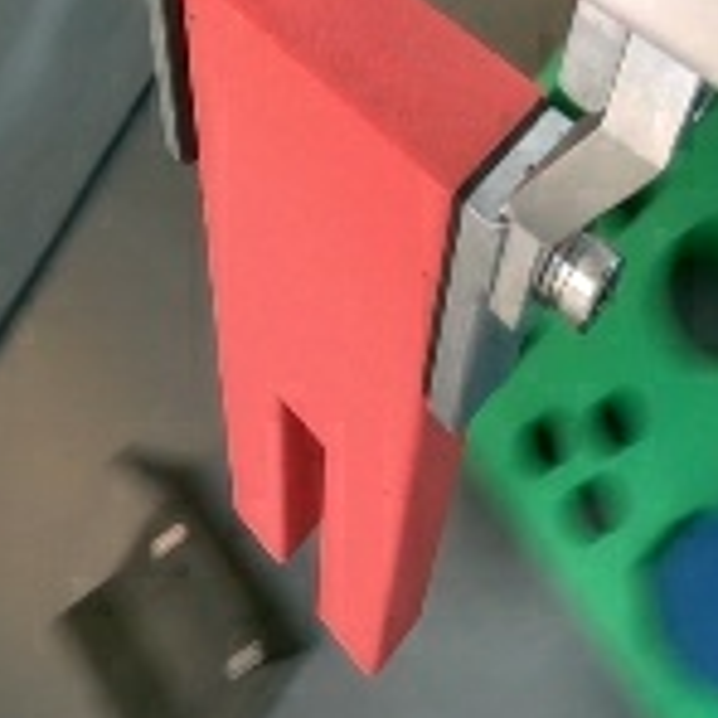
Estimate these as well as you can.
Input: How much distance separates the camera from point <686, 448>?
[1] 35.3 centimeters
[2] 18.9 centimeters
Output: [1] 35.3 centimeters
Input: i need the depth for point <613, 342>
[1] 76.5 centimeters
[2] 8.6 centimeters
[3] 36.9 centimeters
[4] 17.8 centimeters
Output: [3] 36.9 centimeters
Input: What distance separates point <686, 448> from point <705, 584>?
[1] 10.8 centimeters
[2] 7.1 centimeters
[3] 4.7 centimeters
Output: [1] 10.8 centimeters
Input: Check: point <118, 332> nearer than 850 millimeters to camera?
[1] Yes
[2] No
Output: [1] Yes
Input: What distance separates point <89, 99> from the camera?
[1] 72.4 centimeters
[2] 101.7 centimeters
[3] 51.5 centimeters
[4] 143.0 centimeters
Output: [3] 51.5 centimeters
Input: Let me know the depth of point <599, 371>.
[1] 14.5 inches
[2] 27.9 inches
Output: [1] 14.5 inches
